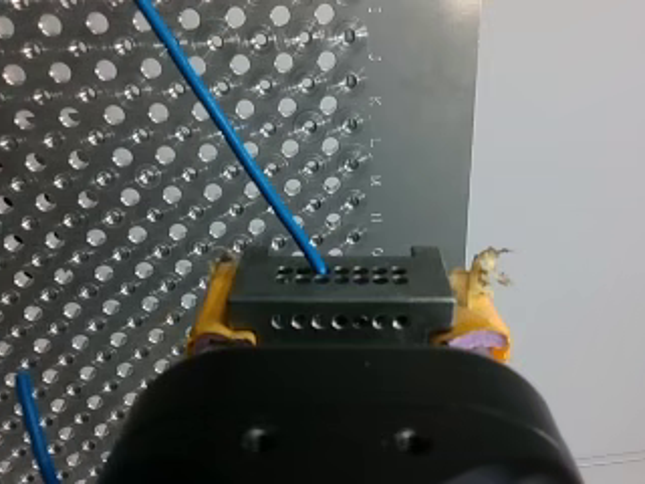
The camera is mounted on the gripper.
**Question:** Of the surface at (355,111) and the surface at (585,124), which lies nearer to the camera?
**Answer:** That's the surface at (355,111).

**Question:** Depth comparison between the surface at (97,454) and the surface at (414,156): which is farther?
**Answer:** It's the surface at (97,454).

**Question:** what depth is the surface at (5,430) at
No need to be exact.
**Answer:** It's roughly 0.36 metres from the lens.

